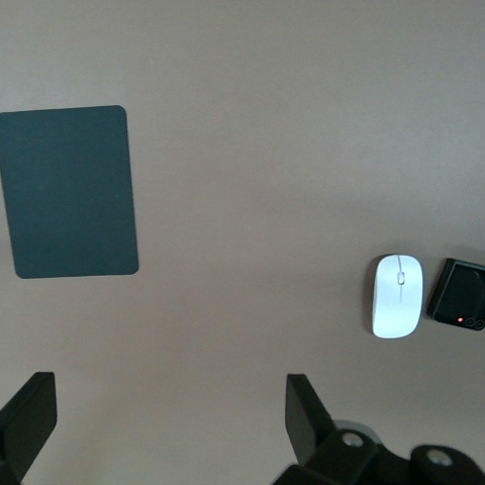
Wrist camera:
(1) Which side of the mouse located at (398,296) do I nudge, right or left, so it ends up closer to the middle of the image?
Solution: right
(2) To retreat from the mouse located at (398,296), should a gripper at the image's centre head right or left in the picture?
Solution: left
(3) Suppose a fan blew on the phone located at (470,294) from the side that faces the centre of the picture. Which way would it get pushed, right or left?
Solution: right
